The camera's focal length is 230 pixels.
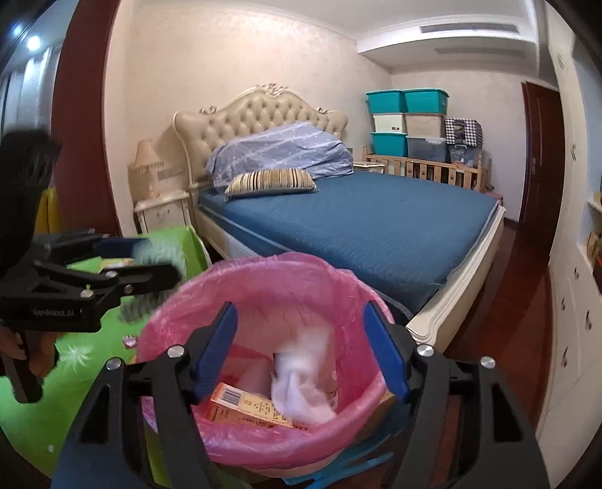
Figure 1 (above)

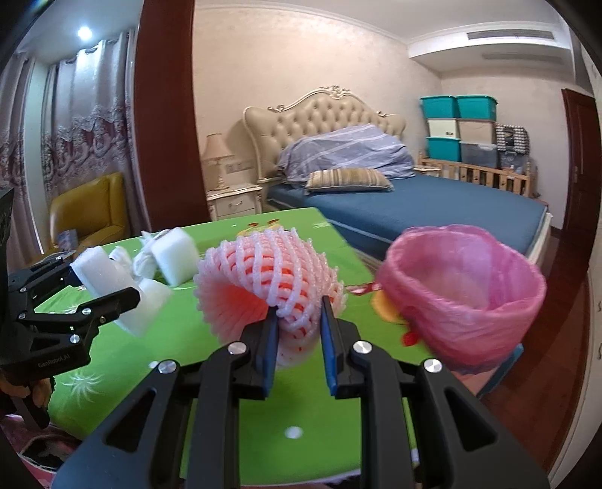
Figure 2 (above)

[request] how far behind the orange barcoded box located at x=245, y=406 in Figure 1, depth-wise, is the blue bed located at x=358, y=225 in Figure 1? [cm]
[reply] 62.3
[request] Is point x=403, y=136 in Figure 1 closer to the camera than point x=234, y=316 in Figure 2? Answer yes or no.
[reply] No
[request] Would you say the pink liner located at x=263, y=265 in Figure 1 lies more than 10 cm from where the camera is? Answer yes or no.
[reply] Yes
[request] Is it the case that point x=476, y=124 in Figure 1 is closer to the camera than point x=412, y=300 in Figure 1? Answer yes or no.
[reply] No
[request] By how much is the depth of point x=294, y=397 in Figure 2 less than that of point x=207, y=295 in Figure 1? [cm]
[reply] 10.3
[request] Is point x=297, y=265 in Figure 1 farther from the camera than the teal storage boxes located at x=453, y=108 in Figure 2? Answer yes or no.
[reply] No
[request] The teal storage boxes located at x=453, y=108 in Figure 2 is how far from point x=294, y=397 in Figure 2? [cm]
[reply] 358.1
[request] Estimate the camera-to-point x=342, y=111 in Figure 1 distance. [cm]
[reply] 271.4
